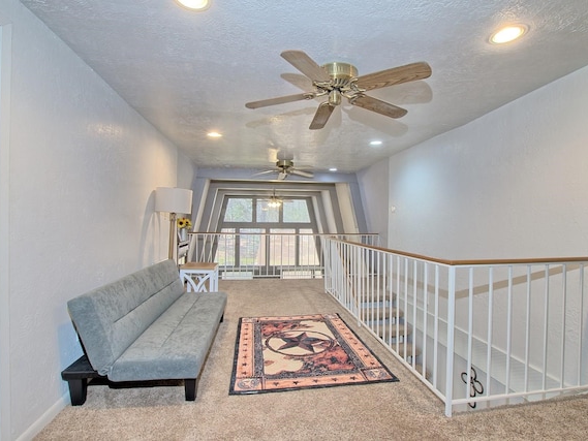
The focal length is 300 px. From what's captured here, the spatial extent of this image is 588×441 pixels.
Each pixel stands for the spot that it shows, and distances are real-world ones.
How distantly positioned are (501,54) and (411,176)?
2683 mm

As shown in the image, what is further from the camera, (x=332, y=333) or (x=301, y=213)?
(x=301, y=213)

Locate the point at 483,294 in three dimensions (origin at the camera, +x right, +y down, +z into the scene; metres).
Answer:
(1.96, 0.77, 3.03)

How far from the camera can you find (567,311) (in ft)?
7.12

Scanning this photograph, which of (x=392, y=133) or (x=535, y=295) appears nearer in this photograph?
(x=535, y=295)

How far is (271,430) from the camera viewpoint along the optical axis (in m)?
1.72

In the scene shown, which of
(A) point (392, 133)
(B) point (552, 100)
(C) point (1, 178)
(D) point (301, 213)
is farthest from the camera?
(D) point (301, 213)

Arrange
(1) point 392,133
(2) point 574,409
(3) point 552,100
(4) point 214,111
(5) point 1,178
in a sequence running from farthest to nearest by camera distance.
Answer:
(1) point 392,133, (4) point 214,111, (3) point 552,100, (2) point 574,409, (5) point 1,178

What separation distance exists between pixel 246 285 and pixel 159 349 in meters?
3.50

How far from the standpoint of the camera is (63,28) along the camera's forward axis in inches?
68.8

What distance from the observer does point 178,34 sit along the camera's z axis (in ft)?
5.76

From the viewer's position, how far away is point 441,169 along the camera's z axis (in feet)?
12.3

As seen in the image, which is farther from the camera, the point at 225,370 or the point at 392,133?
the point at 392,133

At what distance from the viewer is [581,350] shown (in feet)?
6.86

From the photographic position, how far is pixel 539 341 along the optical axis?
2425 mm

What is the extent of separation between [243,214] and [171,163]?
520 centimetres

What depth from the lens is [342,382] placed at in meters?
2.20

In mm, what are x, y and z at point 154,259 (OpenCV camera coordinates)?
(-1699, 478, 3666)

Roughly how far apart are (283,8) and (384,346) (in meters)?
2.76

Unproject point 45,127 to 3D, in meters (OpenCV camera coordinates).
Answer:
(-1.44, -0.54, 1.77)

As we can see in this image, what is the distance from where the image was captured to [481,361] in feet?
10.3

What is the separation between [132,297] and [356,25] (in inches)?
97.3

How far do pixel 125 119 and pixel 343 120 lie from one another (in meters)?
2.18
